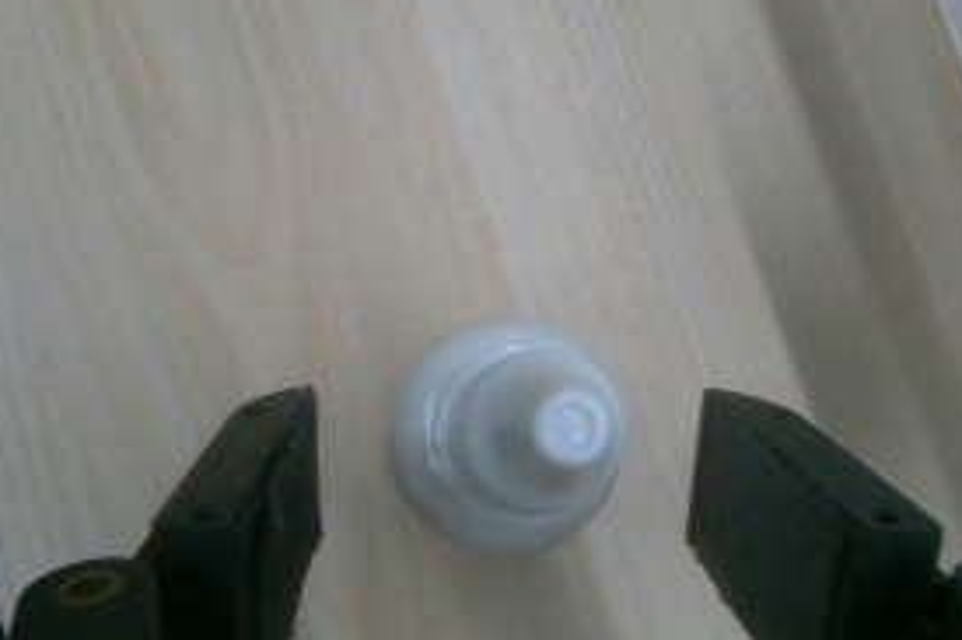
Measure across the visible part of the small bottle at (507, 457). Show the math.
True size ≈ 4.2 cm
Endpoints: (507, 323), (507, 550)
Size in the image = 550 - 323 = 227 px
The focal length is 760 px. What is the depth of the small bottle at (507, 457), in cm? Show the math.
Depth = focal length * true size / size in the image = 760 * 4.2 / 227 = 14.1 cm
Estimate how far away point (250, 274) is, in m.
0.142
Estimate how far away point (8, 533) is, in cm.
13.6
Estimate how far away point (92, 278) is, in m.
0.140
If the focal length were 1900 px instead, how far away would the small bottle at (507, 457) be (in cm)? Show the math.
Depth = focal length * true size / size in the image = 1900 * 4.2 / 227 = 35.2 cm
